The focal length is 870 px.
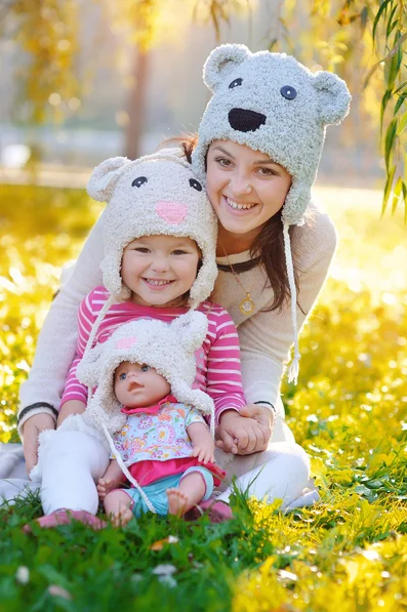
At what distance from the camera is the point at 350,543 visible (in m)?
2.56

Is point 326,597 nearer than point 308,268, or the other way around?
point 326,597

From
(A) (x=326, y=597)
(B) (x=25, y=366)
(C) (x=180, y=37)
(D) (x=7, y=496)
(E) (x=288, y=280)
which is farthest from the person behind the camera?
(C) (x=180, y=37)

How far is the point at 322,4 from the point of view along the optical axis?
3.80 meters

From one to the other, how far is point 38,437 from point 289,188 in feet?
4.08

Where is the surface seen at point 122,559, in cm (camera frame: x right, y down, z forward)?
(-22, 67, 230)

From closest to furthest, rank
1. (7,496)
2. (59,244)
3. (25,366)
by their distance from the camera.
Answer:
(7,496), (25,366), (59,244)

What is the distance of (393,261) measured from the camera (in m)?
9.47

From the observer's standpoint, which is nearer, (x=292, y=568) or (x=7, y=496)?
(x=292, y=568)

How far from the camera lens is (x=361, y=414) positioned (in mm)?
4066

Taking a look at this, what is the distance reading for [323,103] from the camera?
3.05 meters

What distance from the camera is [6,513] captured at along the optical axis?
2568 mm

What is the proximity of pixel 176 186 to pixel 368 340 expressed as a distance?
2756 millimetres

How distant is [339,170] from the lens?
30862mm

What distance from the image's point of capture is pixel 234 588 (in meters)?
2.08

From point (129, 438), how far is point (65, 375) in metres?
0.56

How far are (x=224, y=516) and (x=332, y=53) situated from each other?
104 inches

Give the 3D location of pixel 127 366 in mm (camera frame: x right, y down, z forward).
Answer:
(-249, 199, 2849)

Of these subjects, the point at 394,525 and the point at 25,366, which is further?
the point at 25,366

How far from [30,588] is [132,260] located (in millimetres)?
1260

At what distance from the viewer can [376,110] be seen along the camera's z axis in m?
8.21

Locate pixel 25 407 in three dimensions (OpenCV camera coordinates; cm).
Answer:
(-65, 37, 316)

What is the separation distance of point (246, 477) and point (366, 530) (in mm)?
419
